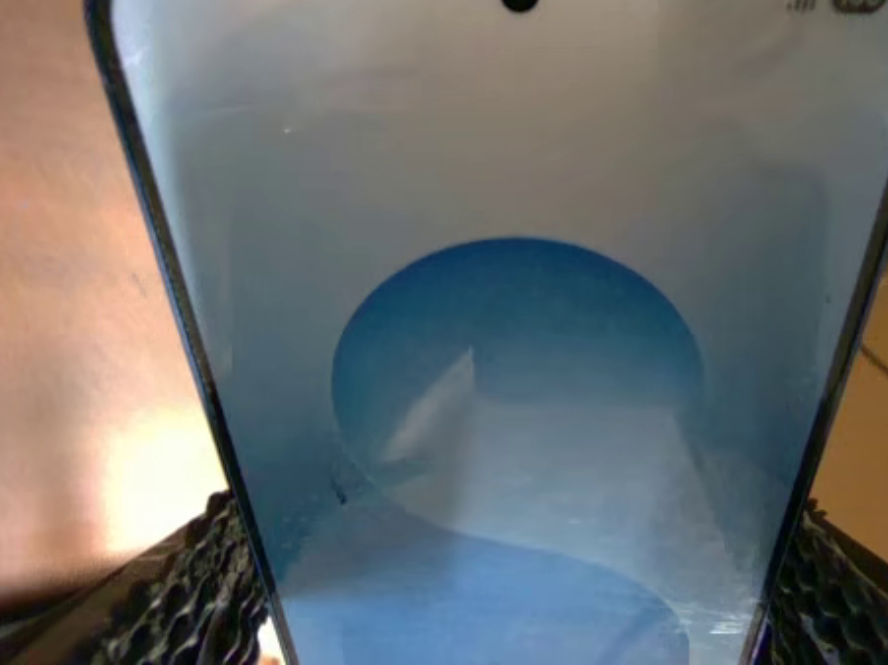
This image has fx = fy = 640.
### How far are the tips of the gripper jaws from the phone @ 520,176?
approximately 57 millimetres

